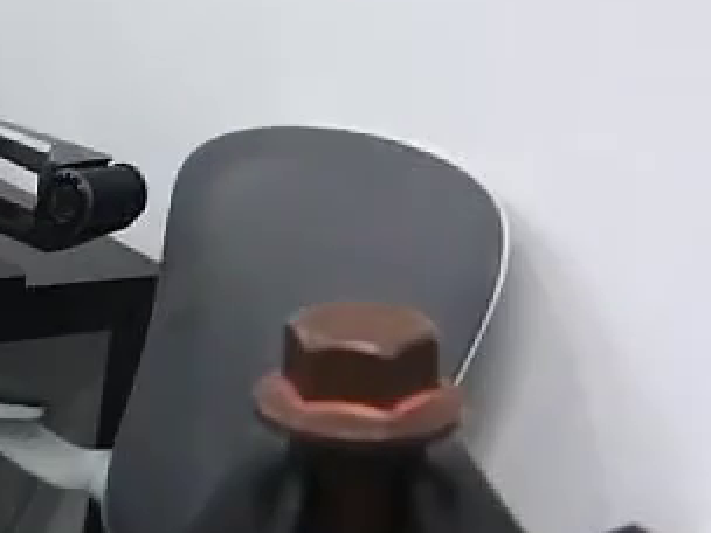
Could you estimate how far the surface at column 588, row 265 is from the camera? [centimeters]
100.3 cm.
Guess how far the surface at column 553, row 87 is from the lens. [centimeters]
The surface at column 553, row 87 sits about 101.3 cm away.
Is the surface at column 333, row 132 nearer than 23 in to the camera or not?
no
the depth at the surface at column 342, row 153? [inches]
Roughly 46.7 in from the viewpoint.
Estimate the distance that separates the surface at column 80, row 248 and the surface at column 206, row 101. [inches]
It's about 12.5 in.
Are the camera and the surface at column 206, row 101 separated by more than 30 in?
yes
